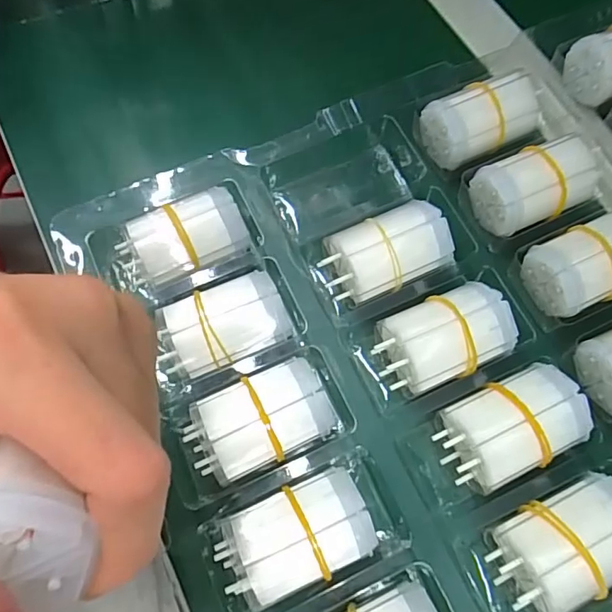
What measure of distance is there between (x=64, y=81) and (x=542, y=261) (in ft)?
1.12

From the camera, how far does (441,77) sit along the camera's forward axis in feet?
1.00

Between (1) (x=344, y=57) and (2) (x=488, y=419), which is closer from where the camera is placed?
(2) (x=488, y=419)

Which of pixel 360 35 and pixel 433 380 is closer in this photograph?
pixel 433 380

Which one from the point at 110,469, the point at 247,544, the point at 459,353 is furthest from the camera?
the point at 459,353

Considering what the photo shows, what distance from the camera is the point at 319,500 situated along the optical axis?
0.21 metres

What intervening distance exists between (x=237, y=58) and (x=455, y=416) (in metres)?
0.32

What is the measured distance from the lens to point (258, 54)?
39.9cm

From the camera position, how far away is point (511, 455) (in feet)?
0.73

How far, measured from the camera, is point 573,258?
24.8cm

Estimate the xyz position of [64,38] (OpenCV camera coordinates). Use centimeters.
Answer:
(-17.3, -19.2, 36.6)

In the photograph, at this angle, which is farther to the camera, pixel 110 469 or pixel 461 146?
pixel 461 146

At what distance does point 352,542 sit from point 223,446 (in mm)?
67

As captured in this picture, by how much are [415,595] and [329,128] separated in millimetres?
239

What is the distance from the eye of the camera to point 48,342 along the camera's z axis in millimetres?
107

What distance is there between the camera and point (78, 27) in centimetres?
36.8

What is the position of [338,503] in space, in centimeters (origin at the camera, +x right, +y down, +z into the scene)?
(1.4, 8.2, 21.3)

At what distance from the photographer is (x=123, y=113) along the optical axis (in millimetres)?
386

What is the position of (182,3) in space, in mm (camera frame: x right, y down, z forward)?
(-93, -228, 384)

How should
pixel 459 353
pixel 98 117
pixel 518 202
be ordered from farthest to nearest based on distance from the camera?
pixel 98 117 > pixel 518 202 > pixel 459 353

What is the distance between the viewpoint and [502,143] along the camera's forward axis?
0.29m

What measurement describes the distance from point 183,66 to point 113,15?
0.191ft
